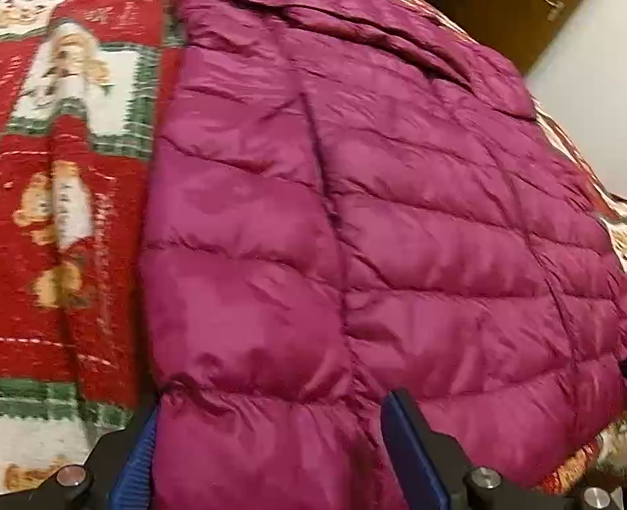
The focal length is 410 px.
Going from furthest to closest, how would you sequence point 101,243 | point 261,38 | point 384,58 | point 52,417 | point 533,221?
point 384,58 > point 533,221 > point 261,38 > point 101,243 > point 52,417

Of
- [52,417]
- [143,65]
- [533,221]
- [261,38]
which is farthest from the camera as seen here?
[533,221]

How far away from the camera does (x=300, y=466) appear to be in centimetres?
10.4

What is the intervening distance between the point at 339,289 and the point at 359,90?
148 mm

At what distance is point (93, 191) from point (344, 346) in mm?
104

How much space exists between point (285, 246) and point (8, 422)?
0.108 m

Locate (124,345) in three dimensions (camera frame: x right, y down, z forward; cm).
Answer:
(-5.5, 2.6, 10.8)

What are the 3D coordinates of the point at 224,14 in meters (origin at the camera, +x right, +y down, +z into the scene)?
(-0.053, -0.157, 0.227)

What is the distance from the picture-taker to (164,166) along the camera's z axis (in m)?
0.144

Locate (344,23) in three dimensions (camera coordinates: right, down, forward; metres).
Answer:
(0.029, -0.186, 0.290)

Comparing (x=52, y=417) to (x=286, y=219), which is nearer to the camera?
(x=52, y=417)

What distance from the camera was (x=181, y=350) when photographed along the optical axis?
0.343 feet

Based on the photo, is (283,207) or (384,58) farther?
(384,58)

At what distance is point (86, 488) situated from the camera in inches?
2.42

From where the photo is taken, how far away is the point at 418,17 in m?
0.384

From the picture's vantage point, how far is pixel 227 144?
0.522ft

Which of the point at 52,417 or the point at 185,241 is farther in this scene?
the point at 185,241

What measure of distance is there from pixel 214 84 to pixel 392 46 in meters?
0.201

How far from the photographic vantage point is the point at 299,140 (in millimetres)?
181

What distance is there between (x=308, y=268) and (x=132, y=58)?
0.492 ft

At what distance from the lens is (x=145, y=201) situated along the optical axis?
5.57 inches

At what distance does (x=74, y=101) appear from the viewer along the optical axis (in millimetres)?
141

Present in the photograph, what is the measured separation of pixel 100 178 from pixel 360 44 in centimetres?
24.4
